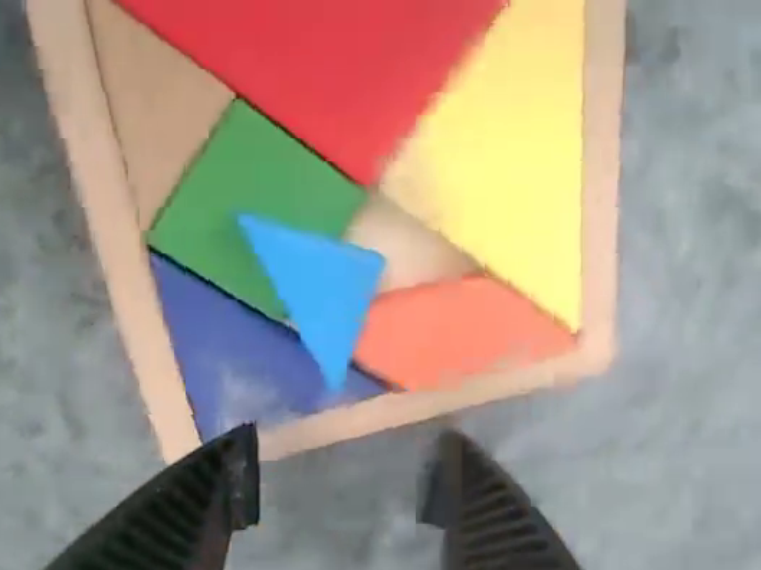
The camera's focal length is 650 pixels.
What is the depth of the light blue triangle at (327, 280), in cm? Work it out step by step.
True span ≈ 2.4 cm
Endpoints: (284, 305), (378, 253)
Apparent span = √((378 − 284)² + (305 − 253)²) = 107 px
Distance = focal length × true span ÷ apparent span = 650 × 2.4 ÷ 107 = 14.6 cm
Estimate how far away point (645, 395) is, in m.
0.191
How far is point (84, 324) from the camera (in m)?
0.151
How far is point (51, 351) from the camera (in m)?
0.152
